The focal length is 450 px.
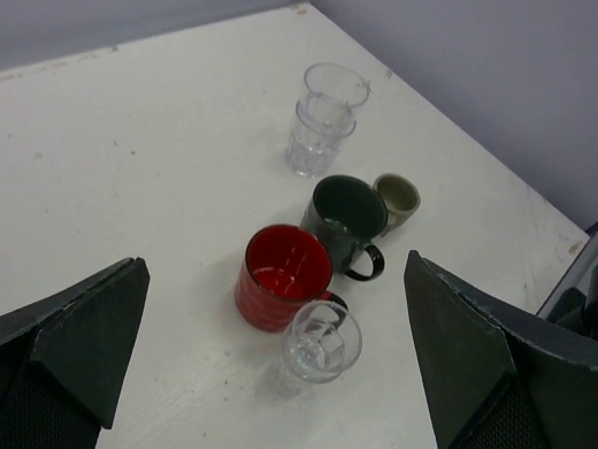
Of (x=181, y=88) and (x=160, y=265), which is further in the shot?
(x=181, y=88)

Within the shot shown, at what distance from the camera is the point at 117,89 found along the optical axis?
2.064 ft

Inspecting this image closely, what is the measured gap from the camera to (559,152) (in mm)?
752

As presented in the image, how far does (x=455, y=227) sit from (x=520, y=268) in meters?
0.108

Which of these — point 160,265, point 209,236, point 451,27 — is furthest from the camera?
point 451,27

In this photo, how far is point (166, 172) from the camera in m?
0.568

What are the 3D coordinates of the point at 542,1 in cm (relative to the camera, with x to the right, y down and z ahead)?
(37.4, -34.2, 67.4)

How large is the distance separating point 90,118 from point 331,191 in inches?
13.29

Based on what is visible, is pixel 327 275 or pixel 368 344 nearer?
pixel 327 275

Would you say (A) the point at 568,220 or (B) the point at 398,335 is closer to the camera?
(B) the point at 398,335

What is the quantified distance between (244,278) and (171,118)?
0.998ft

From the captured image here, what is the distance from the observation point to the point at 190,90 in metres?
0.668

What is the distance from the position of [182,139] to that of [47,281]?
0.254 metres

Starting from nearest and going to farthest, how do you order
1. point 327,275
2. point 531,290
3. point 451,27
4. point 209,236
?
point 327,275, point 209,236, point 531,290, point 451,27

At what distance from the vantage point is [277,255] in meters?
0.501

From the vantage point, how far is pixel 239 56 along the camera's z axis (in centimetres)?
75.1

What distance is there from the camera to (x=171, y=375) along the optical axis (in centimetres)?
43.0

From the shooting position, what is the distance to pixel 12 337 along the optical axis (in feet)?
0.263

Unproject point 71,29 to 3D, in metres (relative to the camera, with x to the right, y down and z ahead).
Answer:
(-0.338, -0.290, 0.649)

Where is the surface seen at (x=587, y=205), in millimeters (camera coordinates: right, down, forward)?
(491, -33, 760)

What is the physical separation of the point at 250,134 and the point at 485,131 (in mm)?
458

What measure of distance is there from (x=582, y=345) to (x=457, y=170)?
70.4 centimetres

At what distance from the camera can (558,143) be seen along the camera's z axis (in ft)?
2.451
